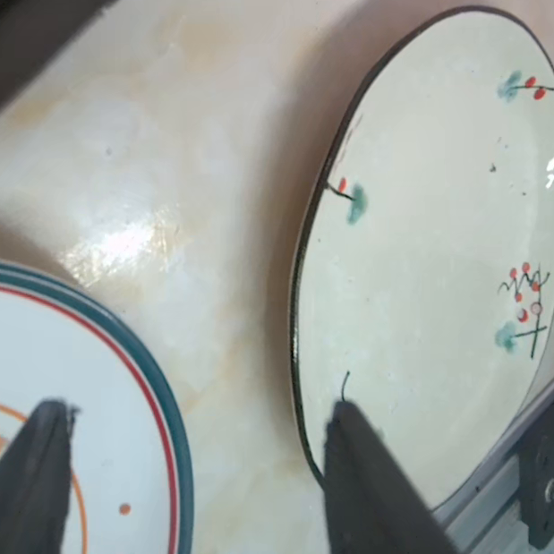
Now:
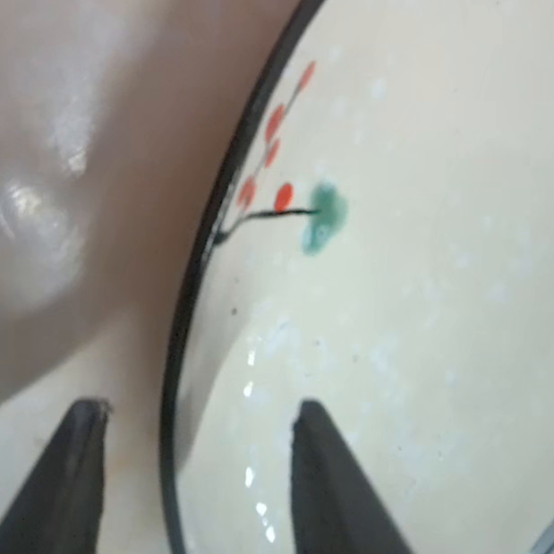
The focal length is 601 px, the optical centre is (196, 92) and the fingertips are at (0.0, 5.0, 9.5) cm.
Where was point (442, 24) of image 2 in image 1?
[415, 112]
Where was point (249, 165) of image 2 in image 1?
[332, 165]
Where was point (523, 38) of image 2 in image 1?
[452, 126]
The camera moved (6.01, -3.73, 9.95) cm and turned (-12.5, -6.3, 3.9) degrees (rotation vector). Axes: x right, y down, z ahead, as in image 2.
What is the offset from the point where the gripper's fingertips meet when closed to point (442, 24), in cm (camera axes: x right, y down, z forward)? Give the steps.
Same point in image 1: (415, 112)
Lens distortion: small, but non-square pixels can throw off triangulation
Depth ≈ 12.5 cm
Right of the camera = (x - centre x) * depth / focal length = (442 - 196) * 12.5 / 601 = 5.1 cm
Down from the camera = (y - centre y) * depth / focal length = (24 - 92) * 12.5 / 601 = -1.4 cm
Offset = (right, down, depth) - fingertips = (5.1, -1.4, 12.5) - (0.0, 5.0, 9.5) = (5.1, -6.4, 3.0) cm
Between the fingers? no
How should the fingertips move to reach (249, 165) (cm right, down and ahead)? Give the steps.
Same point in image 1: (332, 165)
Lens distortion: small
Corrected for the turn = (332, 165) rotated by (12.5, 6.3, -3.9) degrees = (404, 21)
Parallax in x = 404 - 249 = 155 px
Pixels from centre = 404 - 196 = 208 px
Depth = (focal length * move right - pixels from centre * move ahead) / parallax = (601 * 6.01 - 208 * 9.95) / 155 = (3612.01 - 2069.6) / 155 = 1542.41 / 155 = 10.0 cm
Right of the camera = (x - centre x) * depth / focal length = (249 - 196) * 10.0 / 601 = 0.9 cm
Down from the camera = (y - centre y) * depth / focal length = (165 - 92) * 10.0 / 601 = 1.2 cm
Offset = (right, down, depth) - fingertips = (0.9, 1.2, 10.0) - (0.0, 5.0, 9.5) = (0.9, -3.8, 0.5) cm
Between the fingers? no
